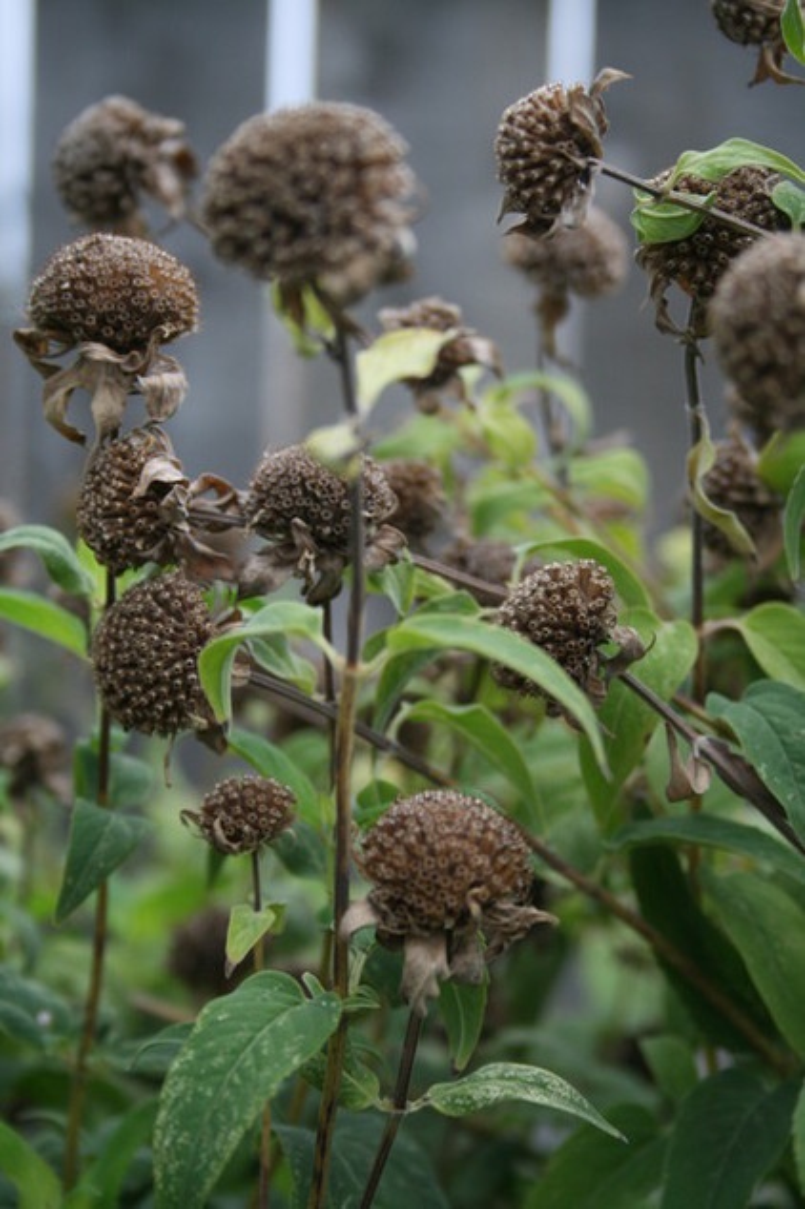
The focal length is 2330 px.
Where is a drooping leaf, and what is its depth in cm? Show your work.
Location: (512, 1089)
Edges: (430, 1087), (622, 1135)
Size in the image = sqrt((622 - 430)^2 + (1135 - 1087)^2) = 198 px
Physical size: about 3.3 cm
Distance from the camera = focal length * physical size / size in the image = 2330 * 3.3 / 198 = 38.8 cm
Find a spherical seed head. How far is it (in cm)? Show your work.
Location: (308, 193)
Edges: (205, 218), (409, 168)
Size in the image = sqrt((409 - 205)^2 + (218 - 168)^2) = 210 px
Physical size: about 3.2 cm
Distance from the camera = focal length * physical size / size in the image = 2330 * 3.2 / 210 = 35.5 cm
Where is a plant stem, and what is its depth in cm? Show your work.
Location: (98, 960)
Edges: (69, 1188), (109, 576)
Size in the image = sqrt((109 - 69)^2 + (1188 - 576)^2) = 613 px
Physical size: about 12.7 cm
Distance from the camera = focal length * physical size / size in the image = 2330 * 12.7 / 613 = 48.3 cm
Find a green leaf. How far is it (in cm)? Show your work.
Location: (500, 653)
Edges: (412, 614), (598, 723)
Size in the image = sqrt((598 - 412)^2 + (723 - 614)^2) = 216 px
Physical size: about 3.1 cm
Distance from the camera = focal length * physical size / size in the image = 2330 * 3.1 / 216 = 33.4 cm
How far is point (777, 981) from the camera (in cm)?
44.2
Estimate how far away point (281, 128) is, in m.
0.355
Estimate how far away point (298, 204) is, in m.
0.349
